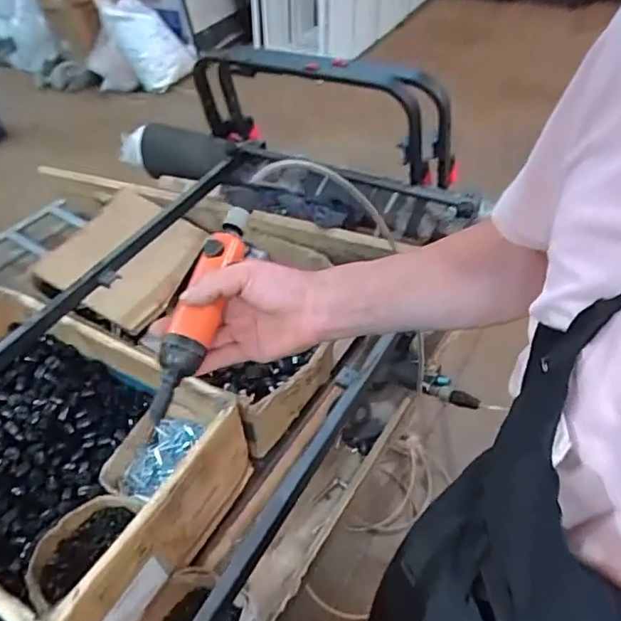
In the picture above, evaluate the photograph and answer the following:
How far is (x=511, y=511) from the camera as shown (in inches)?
15.40

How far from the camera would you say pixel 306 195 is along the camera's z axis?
107.9 cm

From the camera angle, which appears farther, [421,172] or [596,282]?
[421,172]

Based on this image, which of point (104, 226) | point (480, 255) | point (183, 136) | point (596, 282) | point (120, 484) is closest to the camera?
point (596, 282)

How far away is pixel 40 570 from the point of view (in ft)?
2.424

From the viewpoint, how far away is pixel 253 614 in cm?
68.3

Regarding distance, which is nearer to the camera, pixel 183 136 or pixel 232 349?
pixel 232 349

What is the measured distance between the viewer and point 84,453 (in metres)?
0.898

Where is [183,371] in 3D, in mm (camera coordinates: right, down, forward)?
(-111, 54, 500)

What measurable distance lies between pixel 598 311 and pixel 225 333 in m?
0.338

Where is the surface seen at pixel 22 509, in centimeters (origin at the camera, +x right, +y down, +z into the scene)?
(-41.5, 28.7, 81.9)

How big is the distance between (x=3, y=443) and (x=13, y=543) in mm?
167

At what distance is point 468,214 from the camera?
3.015ft

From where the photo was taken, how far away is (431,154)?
3.417 feet

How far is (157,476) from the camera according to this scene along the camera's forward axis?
852mm

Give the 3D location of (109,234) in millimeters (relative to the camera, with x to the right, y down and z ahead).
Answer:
(-422, -160, 1192)

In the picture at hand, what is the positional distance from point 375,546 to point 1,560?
0.921m

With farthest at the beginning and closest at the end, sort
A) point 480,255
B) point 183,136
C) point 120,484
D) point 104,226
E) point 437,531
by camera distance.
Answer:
point 183,136, point 104,226, point 120,484, point 480,255, point 437,531

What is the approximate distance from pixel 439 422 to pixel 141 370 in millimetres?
1016

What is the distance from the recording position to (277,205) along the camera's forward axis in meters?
1.094

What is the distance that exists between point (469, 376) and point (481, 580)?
23.67 inches

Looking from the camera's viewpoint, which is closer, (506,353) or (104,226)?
(506,353)

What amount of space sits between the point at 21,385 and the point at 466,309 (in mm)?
757
